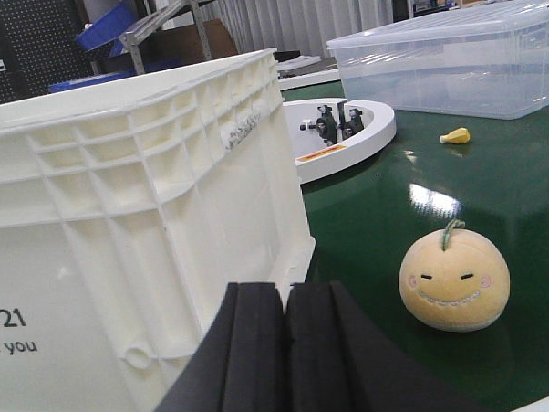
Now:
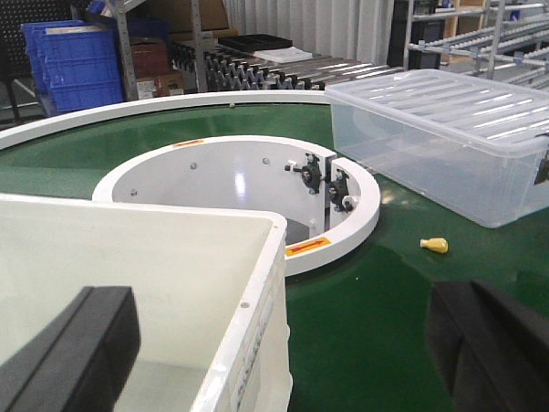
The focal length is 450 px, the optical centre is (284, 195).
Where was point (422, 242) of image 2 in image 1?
[442, 138]
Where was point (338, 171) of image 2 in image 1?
[351, 110]
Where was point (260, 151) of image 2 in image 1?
hidden
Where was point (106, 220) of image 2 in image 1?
[106, 99]
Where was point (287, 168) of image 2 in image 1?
[303, 128]
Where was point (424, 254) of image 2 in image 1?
[446, 147]
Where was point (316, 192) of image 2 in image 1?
[334, 143]
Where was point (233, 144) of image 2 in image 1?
hidden
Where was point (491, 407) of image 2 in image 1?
on the gripper
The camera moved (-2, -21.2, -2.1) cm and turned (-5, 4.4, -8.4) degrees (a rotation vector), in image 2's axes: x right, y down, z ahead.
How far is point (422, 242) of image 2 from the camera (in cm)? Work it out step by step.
In image 1: (442, 138)
Lens distortion: small
Without the rotation = (442, 138) rotated by (5, -4.4, 8.4) degrees = (415, 121)
Shift in y = 121 - 242 = -121 px
Pixels from centre = 121 - 195 = -74 px
Depth = (focal length × move down - pixels from centre × move ahead) / shift = (450 × (-21.2) - (-74) × (-2.1)) / (-121) = (-9540 - 155.4) / (-121) = -9695.4 / (-121) = 80.1 cm
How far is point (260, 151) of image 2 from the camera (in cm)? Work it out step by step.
In image 1: hidden, so can't triangulate
Depth by eye ≈ 124.7 cm
